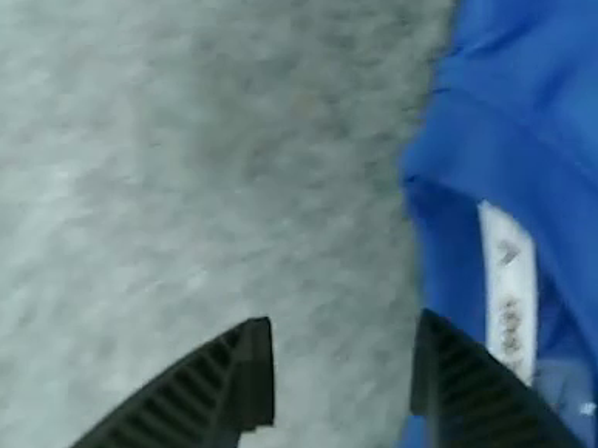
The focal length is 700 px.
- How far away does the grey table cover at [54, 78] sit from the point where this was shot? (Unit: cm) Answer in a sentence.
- I'd estimate 18.6 cm.
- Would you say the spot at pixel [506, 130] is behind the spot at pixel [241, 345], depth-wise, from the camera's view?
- yes
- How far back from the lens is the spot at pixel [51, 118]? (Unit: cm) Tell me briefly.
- Close to 18.7 cm.
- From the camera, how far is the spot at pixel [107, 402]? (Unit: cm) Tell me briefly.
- About 18.6 cm from the camera.
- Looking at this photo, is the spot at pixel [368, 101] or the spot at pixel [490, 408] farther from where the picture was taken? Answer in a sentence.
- The more distant is the spot at pixel [368, 101].
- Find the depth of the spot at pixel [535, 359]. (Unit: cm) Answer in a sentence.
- The spot at pixel [535, 359] sits about 15.6 cm away.
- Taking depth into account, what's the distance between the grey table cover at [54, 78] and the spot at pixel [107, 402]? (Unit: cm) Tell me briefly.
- 8.7 cm
